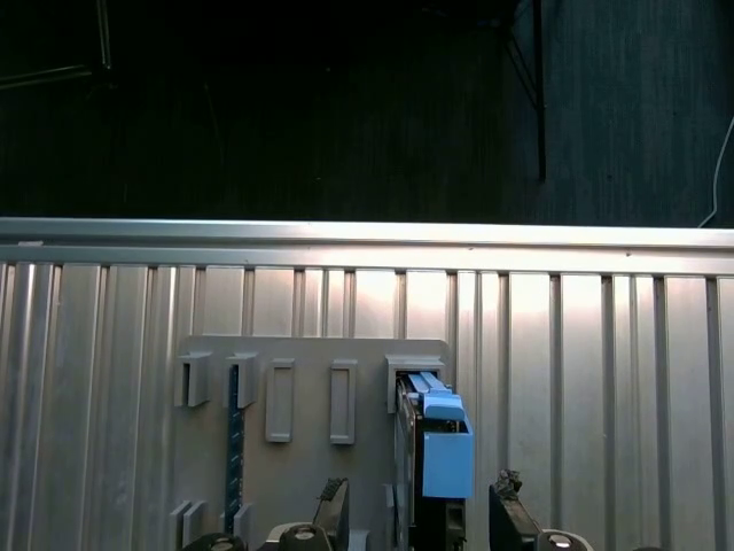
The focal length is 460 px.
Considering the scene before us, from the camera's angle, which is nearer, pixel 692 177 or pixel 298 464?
pixel 298 464

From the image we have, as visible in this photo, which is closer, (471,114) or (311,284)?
(311,284)

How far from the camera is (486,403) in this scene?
345 mm

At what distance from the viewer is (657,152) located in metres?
1.123

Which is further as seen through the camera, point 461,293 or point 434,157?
point 434,157

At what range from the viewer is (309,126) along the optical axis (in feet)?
3.801

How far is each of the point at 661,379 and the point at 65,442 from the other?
0.461m

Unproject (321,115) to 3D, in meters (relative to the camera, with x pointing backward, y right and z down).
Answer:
(-1.159, -0.116, -0.422)

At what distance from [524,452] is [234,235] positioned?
10.91 inches

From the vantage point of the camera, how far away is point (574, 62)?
1141mm

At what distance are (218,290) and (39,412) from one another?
0.552ft

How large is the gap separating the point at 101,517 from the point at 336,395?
0.675 feet

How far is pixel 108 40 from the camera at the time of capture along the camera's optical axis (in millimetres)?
1186

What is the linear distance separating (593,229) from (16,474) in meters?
0.485

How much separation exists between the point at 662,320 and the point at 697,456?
10.5cm

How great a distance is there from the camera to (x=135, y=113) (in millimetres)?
1189

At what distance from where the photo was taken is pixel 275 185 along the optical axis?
1.151m

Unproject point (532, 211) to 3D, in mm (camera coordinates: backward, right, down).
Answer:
(-1112, 407, -169)

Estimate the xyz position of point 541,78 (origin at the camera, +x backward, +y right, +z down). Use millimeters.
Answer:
(-1035, 402, -463)

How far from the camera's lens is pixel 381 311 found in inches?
13.76

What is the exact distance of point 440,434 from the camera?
0.634ft
